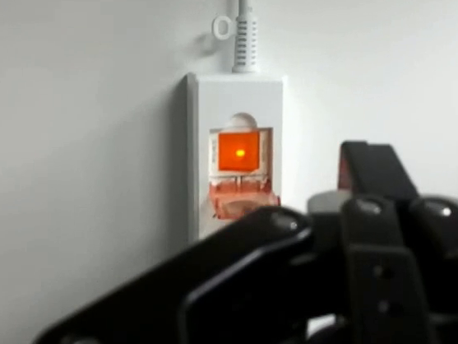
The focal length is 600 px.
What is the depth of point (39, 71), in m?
0.315
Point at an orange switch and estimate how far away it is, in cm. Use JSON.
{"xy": [238, 143], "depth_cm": 31.2}
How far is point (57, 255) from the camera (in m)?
0.331
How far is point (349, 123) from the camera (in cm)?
35.7
